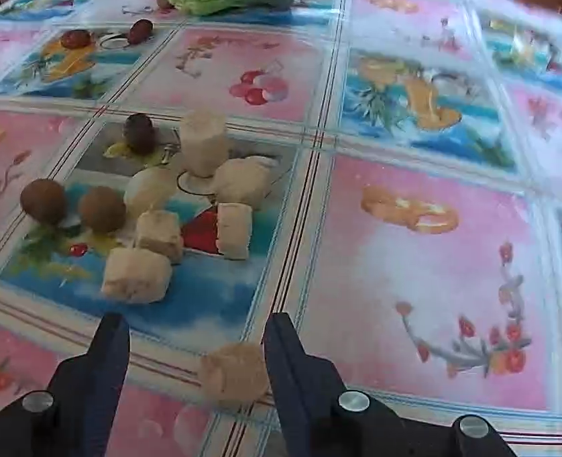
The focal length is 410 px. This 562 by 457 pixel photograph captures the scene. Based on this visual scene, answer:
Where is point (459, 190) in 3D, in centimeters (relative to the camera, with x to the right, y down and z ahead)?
(10.4, -2.1, 22.2)

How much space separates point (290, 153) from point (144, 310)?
119 mm

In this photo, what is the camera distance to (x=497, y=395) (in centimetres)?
14.9

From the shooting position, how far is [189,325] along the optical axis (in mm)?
163

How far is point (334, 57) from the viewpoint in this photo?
0.309 m

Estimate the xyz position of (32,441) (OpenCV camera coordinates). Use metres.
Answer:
(-0.043, 0.040, 0.058)

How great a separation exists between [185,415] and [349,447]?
0.283 ft

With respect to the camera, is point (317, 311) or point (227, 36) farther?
point (227, 36)

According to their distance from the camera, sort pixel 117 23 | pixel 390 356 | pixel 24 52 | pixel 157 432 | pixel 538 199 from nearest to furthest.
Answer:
1. pixel 157 432
2. pixel 390 356
3. pixel 538 199
4. pixel 24 52
5. pixel 117 23

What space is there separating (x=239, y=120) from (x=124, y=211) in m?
0.099

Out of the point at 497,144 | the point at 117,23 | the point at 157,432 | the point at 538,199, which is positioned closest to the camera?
the point at 157,432

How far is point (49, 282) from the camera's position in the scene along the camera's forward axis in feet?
0.554

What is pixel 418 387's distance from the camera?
151 mm

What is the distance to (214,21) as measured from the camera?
350mm

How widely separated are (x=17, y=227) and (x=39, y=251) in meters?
0.026

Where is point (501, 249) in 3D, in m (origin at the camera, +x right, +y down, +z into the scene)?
(0.118, 0.011, 0.197)

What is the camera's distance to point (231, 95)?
0.877 feet

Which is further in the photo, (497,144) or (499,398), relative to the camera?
(497,144)

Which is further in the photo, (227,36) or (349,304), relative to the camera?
(227,36)

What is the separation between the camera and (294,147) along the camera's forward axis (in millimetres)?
234

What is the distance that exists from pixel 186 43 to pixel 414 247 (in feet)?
0.819

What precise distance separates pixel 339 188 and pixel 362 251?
0.041 meters

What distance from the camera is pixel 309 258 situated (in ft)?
0.616
